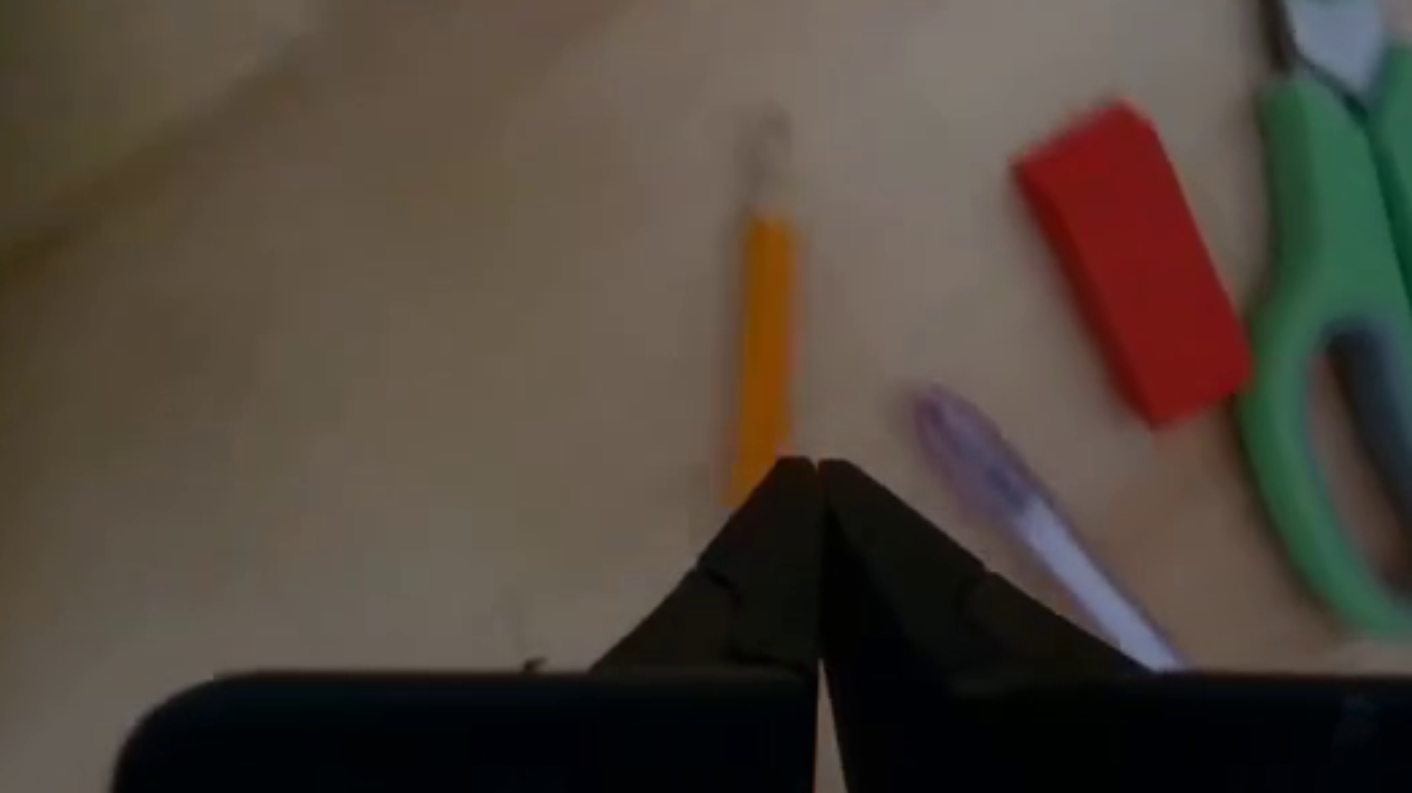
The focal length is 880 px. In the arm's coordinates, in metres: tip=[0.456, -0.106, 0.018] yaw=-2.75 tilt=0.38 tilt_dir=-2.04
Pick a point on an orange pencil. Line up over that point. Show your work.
Orange pencil: at (765, 349)
Where the gripper would land: (771, 472)
Error right in the picture ≈ -0.001 m
Error up in the picture ≈ 0.019 m
Picture right, in the arm's axes = (cos(yaw), sin(yaw)) = (cos(-2.75), sin(-2.75)) = (-0.924, -0.382)
Picture up, in the arm's axes = (-sin(yaw), cos(yaw)) = (0.382, -0.924)
Move = error right * picture right + error up * picture up = -0.001 * (-0.924, -0.382) + 0.019 * (0.382, -0.924) = (0.008, -0.017) m
New position = tip + move = (0.456, -0.106) + (0.008, -0.017) = (0.464, -0.123) m
Distance to move = sqrt(0.008^2 + (-0.017)^2) = 0.019 m
Already lined up (within 0.02 m)? 0.019 < 0.02, so yes
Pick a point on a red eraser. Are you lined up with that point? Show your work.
Red eraser: at (1132, 260)
Where the gripper would land: (771, 472)
Error right in the picture ≈ 0.057 m
Error up in the picture ≈ 0.031 m
Picture right, in the arm's axes = (cos(yaw), sin(yaw)) = (cos(-2.75), sin(-2.75)) = (-0.924, -0.382)
Picture up, in the arm's axes = (-sin(yaw), cos(yaw)) = (0.382, -0.924)
Move = error right * picture right + error up * picture up = 0.057 * (-0.924, -0.382) + 0.031 * (0.382, -0.924) = (-0.041, -0.050) m
New position = tip + move = (0.456, -0.106) + (-0.041, -0.050) = (0.415, -0.156) m
Distance to move = sqrt((-0.041)^2 + (-0.050)^2) = 0.065 m
Lined up (within 0.02 m)? 0.065 >= 0.02, so no
